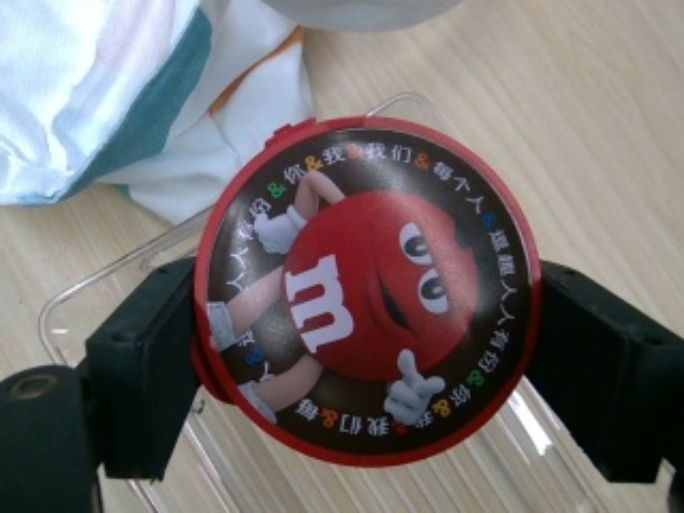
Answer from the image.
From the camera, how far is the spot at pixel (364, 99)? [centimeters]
25.6 centimeters

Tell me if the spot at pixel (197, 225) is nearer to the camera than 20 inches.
yep

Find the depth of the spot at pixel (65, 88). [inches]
6.9 inches

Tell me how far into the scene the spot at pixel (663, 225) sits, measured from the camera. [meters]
0.275 meters

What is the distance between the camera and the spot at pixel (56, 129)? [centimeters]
17.5 centimeters

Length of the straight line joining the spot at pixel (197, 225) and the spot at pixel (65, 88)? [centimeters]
8.3 centimeters

